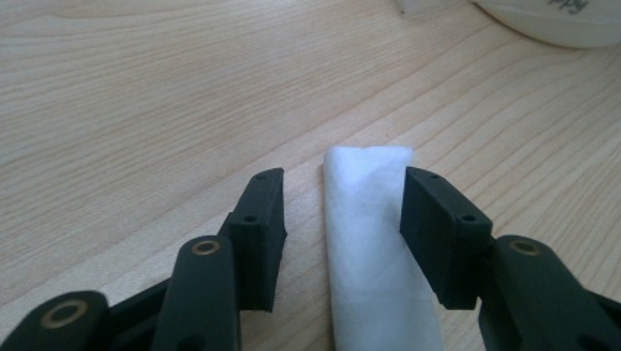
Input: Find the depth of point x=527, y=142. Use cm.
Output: 14.6 cm
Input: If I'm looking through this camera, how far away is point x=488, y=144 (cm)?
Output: 14.2 cm
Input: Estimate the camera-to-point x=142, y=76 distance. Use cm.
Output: 13.1 cm
